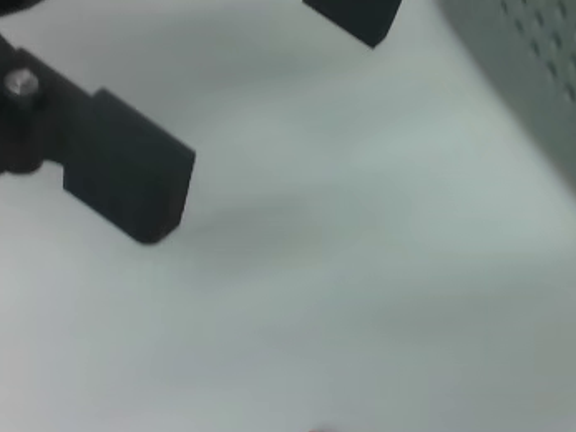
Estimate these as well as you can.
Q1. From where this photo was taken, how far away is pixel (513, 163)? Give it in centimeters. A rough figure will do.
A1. Roughly 30 centimeters.

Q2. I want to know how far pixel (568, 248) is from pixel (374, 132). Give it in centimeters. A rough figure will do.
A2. Just about 7 centimeters.

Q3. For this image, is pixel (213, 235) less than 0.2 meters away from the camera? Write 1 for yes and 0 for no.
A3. 0

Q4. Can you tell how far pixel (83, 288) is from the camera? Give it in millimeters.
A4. Around 286 millimeters.

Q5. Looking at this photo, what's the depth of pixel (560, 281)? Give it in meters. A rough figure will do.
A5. The depth is 0.27 meters.

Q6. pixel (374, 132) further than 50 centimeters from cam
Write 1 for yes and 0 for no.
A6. 0

